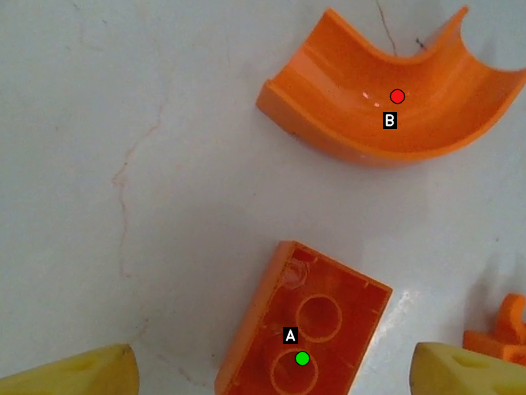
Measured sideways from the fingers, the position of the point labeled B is four centimetres right.
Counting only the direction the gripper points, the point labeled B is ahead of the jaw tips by six centimetres.
